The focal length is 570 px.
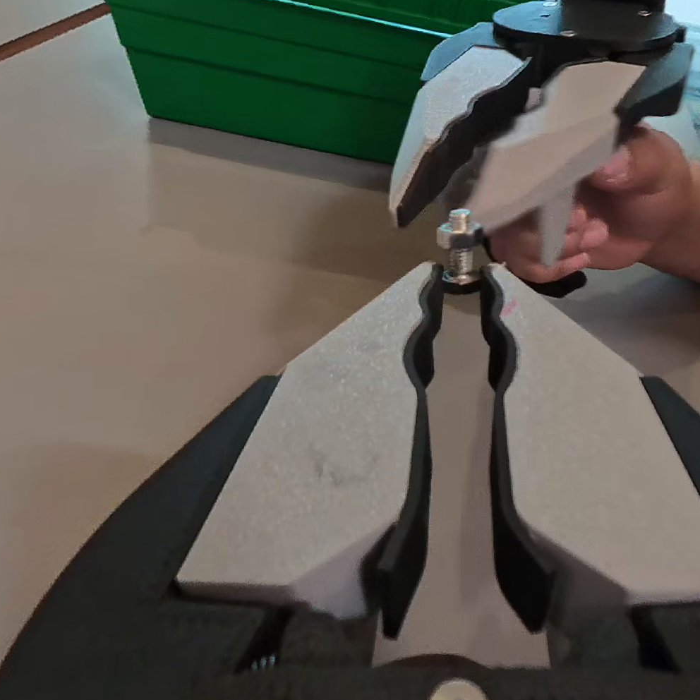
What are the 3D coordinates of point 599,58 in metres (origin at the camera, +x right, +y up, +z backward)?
(0.089, 0.104, -0.183)

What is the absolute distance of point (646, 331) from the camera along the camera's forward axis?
0.308 metres

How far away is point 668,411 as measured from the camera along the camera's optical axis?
0.080 meters

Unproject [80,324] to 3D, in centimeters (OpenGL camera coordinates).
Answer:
(-12.2, 1.3, -30.4)

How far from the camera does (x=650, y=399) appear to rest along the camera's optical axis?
0.083 metres

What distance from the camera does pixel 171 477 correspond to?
0.085 meters

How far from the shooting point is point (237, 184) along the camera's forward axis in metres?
0.394

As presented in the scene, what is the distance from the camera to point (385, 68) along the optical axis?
0.360 m

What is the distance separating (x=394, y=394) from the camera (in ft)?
0.305

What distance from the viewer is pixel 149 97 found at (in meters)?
0.433

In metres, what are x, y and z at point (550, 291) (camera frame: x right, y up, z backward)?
(0.118, 0.035, -0.312)

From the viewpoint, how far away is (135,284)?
325 millimetres
